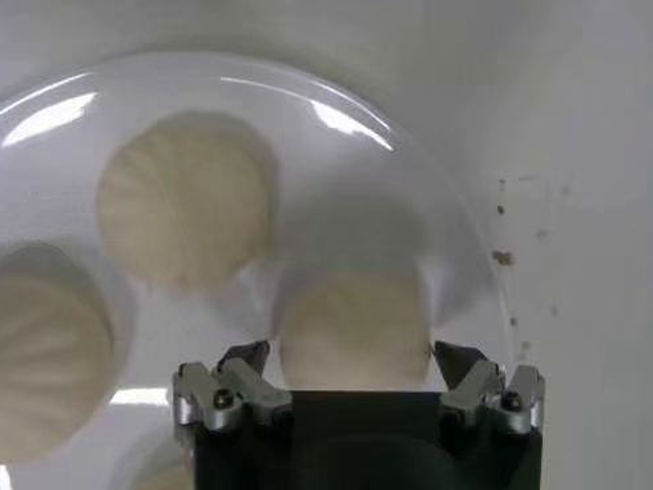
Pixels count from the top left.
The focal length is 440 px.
how far the point at 339,131 from the point at 533,276
Use cm. Answer: roughly 14.7 cm
what's the real distance the point at 127,179 to the point at 345,421
Use cm. Answer: roughly 16.1 cm
Under 20 cm from the camera, the point at 468,32? (Y/N) Answer: N
is the point at 93,466 nearer to camera compared to the point at 345,421
(Y/N) Answer: N
